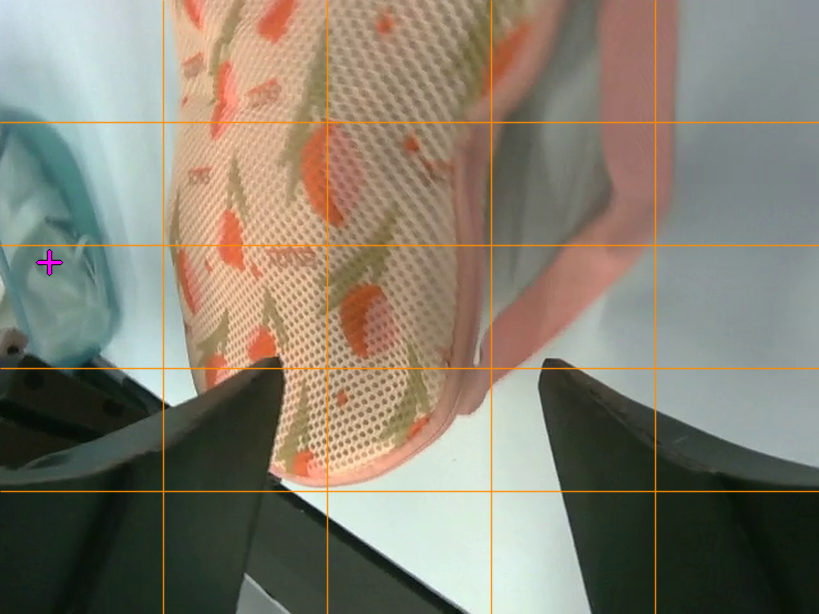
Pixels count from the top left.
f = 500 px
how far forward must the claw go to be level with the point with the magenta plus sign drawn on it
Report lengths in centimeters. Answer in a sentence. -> It's 21 centimetres.
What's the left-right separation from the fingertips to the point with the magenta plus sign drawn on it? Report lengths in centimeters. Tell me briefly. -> 31 centimetres left, approximately.
